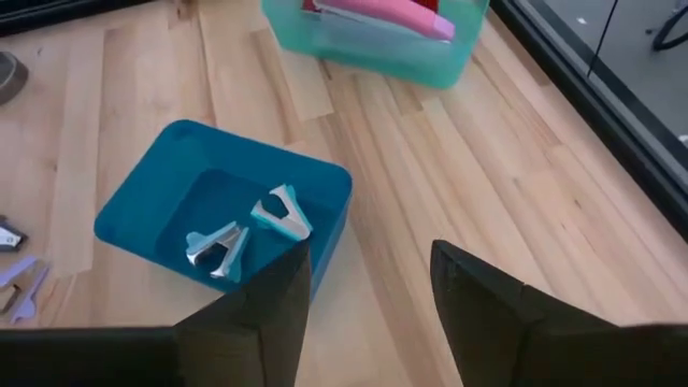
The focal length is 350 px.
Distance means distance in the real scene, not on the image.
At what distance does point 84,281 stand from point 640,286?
495 mm

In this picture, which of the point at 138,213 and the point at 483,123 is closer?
the point at 138,213

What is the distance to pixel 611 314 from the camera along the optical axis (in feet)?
0.92

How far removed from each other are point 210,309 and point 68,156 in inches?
17.53

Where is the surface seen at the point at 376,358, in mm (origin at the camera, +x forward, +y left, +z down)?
(277, -29, 131)

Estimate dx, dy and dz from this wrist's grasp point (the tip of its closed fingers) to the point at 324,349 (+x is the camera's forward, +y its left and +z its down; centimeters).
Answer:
(17.4, 2.4, 10.8)

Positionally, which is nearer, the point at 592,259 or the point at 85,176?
the point at 592,259

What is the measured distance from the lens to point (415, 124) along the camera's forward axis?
1.257ft

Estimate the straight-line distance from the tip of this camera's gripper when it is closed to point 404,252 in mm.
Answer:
216

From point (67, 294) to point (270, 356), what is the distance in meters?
0.36

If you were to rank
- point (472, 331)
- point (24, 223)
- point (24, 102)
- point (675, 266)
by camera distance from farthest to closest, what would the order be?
point (24, 102) > point (24, 223) > point (675, 266) > point (472, 331)

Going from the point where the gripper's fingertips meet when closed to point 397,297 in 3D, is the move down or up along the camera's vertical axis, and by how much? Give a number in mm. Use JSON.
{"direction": "down", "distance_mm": 69}

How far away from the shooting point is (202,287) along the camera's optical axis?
31.4cm

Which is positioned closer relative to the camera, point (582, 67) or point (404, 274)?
point (404, 274)

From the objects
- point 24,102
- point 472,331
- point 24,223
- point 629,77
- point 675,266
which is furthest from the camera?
point 629,77

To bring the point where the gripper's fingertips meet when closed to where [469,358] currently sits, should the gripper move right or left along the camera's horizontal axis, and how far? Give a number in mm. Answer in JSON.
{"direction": "right", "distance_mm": 19}

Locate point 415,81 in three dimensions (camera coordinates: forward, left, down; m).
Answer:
(0.411, -0.088, -0.135)

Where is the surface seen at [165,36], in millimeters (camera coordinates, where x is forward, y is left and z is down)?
(485, 247, -224)

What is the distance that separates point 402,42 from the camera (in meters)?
0.38

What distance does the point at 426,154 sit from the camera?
364 mm

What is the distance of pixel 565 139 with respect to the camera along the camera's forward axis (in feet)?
1.19

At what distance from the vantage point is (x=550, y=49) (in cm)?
39.9

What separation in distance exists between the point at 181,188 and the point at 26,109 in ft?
0.89

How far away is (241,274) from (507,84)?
359mm

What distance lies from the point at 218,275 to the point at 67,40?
460 millimetres

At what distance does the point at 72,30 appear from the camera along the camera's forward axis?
1.658ft

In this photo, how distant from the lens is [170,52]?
0.47 meters
